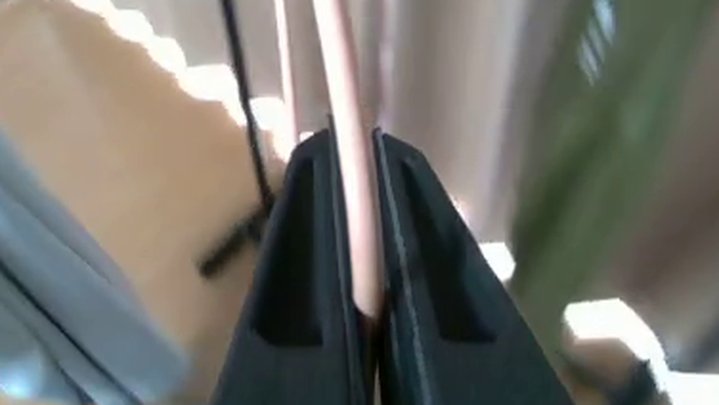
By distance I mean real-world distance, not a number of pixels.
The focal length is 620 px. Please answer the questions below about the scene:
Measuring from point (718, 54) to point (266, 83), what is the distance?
84.1 centimetres

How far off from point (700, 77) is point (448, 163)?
19.46 inches

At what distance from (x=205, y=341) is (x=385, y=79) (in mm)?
579

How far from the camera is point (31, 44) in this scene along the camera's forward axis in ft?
5.26

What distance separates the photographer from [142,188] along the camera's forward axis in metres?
1.33

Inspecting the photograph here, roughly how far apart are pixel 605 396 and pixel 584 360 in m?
0.07

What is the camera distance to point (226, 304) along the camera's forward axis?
1181 millimetres

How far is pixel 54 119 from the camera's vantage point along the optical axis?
1.46 meters

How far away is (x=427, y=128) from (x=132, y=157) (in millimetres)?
694

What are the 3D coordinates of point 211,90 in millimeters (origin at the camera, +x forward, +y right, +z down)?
(1438, -351, -264)

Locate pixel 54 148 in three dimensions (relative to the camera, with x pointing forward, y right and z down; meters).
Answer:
(1.416, -0.725, -0.128)

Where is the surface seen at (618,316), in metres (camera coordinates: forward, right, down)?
(1.135, 0.454, 0.200)

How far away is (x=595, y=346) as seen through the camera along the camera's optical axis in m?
1.13

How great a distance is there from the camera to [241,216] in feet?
4.18

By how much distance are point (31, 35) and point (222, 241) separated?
2.980 ft

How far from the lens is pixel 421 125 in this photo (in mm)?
1092

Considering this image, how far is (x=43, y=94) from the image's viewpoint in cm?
150.6

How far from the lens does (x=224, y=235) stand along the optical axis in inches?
49.34
